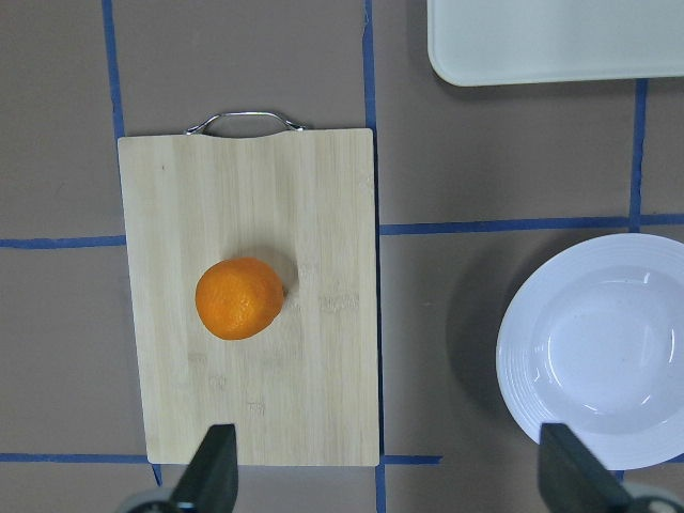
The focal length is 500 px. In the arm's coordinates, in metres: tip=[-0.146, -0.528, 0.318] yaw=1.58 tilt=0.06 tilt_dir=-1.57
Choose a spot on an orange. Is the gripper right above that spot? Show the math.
Orange: pixel (238, 293)
Going straight down, the gripper lands at: (381, 279)
Gap right in the image ≈ -0.120 m
Gap up in the image ≈ 0.001 m
Image right, in the arm's axes = (cos(yaw), sin(yaw)) = (cos(1.58), sin(1.58)) = (-0.009, 1.000)
Image up, in the arm's axes = (-sin(yaw), cos(yaw)) = (-1.000, -0.009)
Move = gap right × image right + gap up × image up = -0.120 × (-0.009, 1.000) + 0.001 × (-1.000, -0.009) = (0.000, -0.120) m
Goal = tip + move = (-0.146, -0.528) + (0.000, -0.120) = (-0.146, -0.648) m
Distance to move = √(0.000² + (-0.120)²) = 0.120 m
Lined up (within 0.02 m)? 0.120 ≥ 0.02, so no
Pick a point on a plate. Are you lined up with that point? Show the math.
Plate: pixel (590, 350)
Going straight down, the gripper lands at: (381, 279)
Gap right in the image ≈ 0.199 m
Gap up in the image ≈ -0.071 m
Image right, in the arm's axes = (cos(yaw), sin(yaw)) = (cos(1.58), sin(1.58)) = (-0.009, 1.000)
Image up, in the arm's axes = (-sin(yaw), cos(yaw)) = (-1.000, -0.009)
Move = gap right × image right + gap up × image up = 0.199 × (-0.009, 1.000) + (-0.071) × (-1.000, -0.009) = (0.069, 0.200) m
Goal = tip + move = (-0.146, -0.528) + (0.069, 0.200) = (-0.077, -0.328) m
Distance to move = √(0.069² + 0.200²) = 0.212 m
Lined up (within 0.02 m)? 0.212 ≥ 0.02, so no
